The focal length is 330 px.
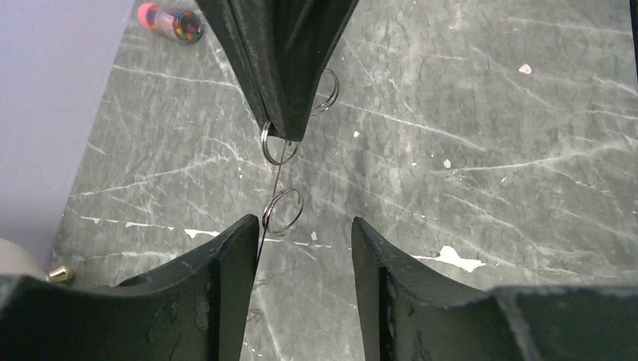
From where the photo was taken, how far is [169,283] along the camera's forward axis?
0.074 metres

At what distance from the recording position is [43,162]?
49.5 centimetres

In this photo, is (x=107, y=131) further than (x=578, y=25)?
Yes

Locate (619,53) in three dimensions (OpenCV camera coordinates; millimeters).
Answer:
(240, -103, 256)

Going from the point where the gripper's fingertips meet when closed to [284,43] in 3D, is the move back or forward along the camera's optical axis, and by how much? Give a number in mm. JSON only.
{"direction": "back", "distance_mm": 39}

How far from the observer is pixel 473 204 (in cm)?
27.1

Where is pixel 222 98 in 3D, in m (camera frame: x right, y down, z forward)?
(-0.129, -0.113, 0.436)

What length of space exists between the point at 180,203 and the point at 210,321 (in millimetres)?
365

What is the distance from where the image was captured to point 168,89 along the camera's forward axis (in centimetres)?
49.3

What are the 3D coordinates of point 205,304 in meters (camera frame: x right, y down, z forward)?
(-0.027, 0.029, 0.078)

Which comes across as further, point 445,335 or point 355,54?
point 355,54

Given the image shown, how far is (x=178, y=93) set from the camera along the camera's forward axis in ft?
1.571

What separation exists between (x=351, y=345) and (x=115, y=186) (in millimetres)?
411

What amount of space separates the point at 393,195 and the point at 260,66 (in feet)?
0.711

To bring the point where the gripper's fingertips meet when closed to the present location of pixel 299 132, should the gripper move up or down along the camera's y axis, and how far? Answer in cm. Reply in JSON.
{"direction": "up", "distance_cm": 3.8}

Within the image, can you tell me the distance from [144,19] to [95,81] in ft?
0.475

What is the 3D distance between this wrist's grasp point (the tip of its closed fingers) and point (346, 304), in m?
0.172

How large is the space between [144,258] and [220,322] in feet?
1.260

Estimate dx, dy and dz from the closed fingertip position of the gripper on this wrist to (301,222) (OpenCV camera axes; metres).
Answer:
(-0.011, 0.023, 0.184)

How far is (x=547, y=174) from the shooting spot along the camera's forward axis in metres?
0.254

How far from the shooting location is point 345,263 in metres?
0.302

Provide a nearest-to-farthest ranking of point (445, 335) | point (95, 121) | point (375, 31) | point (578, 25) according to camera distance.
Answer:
1. point (445, 335)
2. point (578, 25)
3. point (375, 31)
4. point (95, 121)

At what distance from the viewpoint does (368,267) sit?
0.098 m

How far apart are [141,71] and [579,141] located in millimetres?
596

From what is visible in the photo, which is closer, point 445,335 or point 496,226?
point 445,335

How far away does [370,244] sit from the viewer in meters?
0.106

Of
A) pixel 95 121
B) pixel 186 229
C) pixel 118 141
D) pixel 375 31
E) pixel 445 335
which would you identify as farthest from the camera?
pixel 95 121
